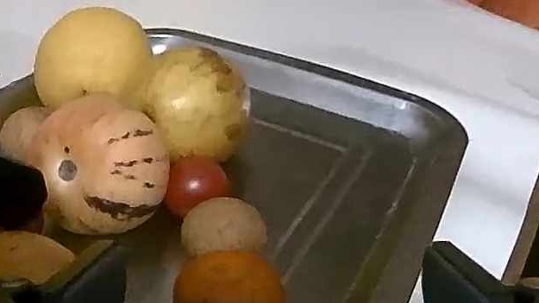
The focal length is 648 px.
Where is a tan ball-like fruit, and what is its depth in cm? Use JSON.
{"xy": [224, 226], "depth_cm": 20.7}
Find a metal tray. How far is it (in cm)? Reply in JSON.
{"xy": [379, 177], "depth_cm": 28.3}
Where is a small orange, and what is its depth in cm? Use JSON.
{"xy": [229, 299], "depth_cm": 17.5}
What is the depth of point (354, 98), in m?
0.333
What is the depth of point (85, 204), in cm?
20.6
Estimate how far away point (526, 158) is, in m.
0.315
